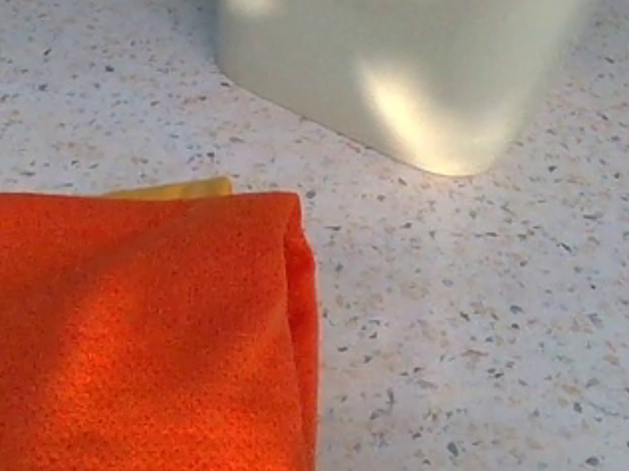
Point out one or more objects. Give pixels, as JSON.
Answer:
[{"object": "yellow t-shirt", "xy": [173, 189]}]

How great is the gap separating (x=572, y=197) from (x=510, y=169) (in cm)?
2.2

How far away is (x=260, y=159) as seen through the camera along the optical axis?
0.267 meters

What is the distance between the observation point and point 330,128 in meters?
0.283

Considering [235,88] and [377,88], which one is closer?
[377,88]

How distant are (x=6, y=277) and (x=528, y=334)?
0.147 meters

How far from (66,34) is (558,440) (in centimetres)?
23.0

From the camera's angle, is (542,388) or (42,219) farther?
(542,388)

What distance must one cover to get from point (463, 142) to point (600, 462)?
108mm

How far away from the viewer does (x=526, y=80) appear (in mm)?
249

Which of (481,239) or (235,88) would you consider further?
(235,88)

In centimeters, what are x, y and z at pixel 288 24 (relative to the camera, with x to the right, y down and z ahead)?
(-0.9, -6.9, 25.6)

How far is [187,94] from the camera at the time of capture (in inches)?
11.32

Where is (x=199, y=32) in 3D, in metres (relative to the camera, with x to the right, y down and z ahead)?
(-0.048, -0.084, 0.319)

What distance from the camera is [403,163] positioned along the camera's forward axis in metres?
0.279

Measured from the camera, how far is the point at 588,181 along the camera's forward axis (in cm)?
29.0

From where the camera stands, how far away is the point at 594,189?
0.287m

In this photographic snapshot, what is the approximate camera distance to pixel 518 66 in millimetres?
241
